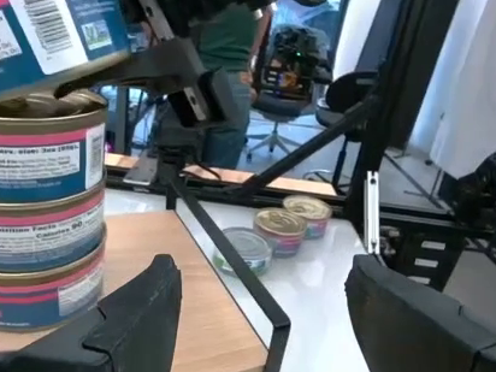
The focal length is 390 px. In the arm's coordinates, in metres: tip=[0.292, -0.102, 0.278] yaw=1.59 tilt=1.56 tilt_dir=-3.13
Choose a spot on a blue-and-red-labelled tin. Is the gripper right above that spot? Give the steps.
Blue-and-red-labelled tin: pixel (21, 37)
Going straight down, the gripper lands: below the picture
Gap right in the picture ≈ -0.106 m
Gap up in the picture ≈ 0.080 m
Picture right, in the arm's axes = (cos(yaw), sin(yaw)) = (cos(1.59), sin(1.59)) = (-0.019, 1.000)
Picture up, in the arm's axes = (-sin(yaw), cos(yaw)) = (-1.000, -0.019)
Move = gap right × picture right + gap up × picture up = -0.106 × (-0.019, 1.000) + 0.080 × (-1.000, -0.019) = (-0.078, -0.108) m
Target = tip + move = (0.292, -0.102) + (-0.078, -0.108) = (0.214, -0.210) m
Length of the move = √((-0.078)² + (-0.108)²) = 0.133 m
Lined up (within 0.02 m)? 0.133 ≥ 0.02, so no
